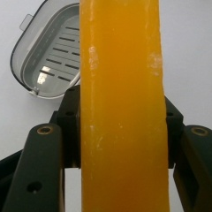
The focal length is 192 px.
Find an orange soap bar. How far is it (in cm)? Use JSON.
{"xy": [123, 106], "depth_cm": 7.4}
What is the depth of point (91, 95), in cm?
7.5
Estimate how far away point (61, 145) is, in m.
0.069
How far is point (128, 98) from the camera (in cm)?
7.5
